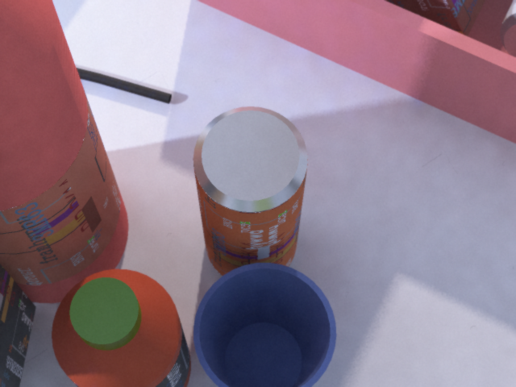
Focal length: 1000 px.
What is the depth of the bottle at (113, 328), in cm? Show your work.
Physical size ≈ 6.0 cm
Edge pixels: (52, 328), (181, 328)
Size in pixels = 181 - 52 = 129 px
Depth = focal length * physical size / size in pixels = 1000 * 6.0 / 129 = 46.5 cm
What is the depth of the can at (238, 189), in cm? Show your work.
Physical size ≈ 5.2 cm
Edge pixels: (198, 195), (305, 181)
Size in pixels = sqrt((305 - 198)^2 + (195 - 181)^2) = 108 px
Depth = focal length * physical size / size in pixels = 1000 * 5.2 / 108 = 48.1 cm
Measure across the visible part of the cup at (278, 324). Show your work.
Physical size ≈ 6.9 cm
Edge pixels: (193, 324), (335, 324)
Size in pixels = 335 - 193 = 142 px
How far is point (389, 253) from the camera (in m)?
0.581
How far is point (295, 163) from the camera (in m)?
0.456
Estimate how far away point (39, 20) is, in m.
0.361
